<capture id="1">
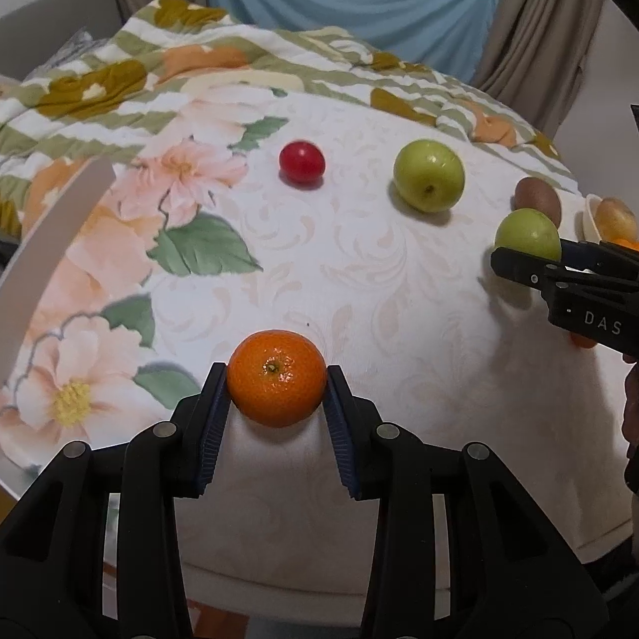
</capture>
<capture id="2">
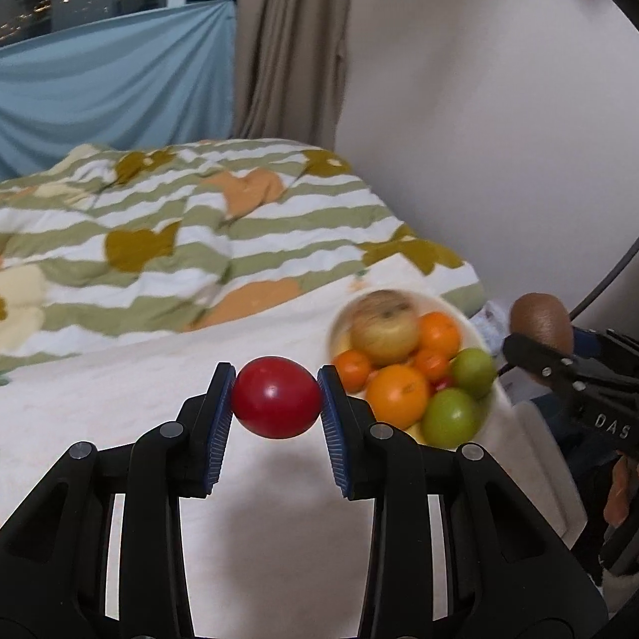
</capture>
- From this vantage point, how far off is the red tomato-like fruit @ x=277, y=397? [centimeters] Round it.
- 10 cm
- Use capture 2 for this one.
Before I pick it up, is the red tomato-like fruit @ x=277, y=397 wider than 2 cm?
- yes
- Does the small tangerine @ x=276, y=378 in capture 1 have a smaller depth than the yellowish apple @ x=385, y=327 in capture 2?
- yes
